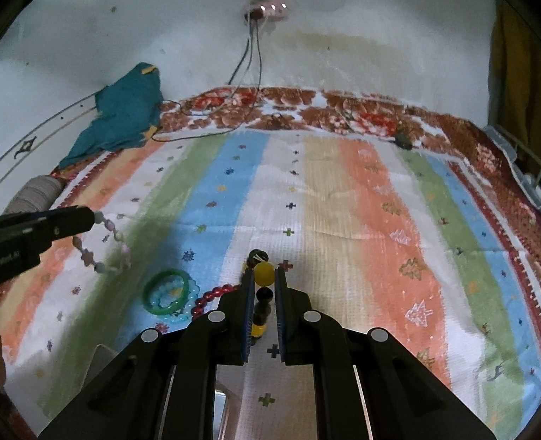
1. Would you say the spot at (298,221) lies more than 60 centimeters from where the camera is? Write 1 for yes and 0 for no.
0
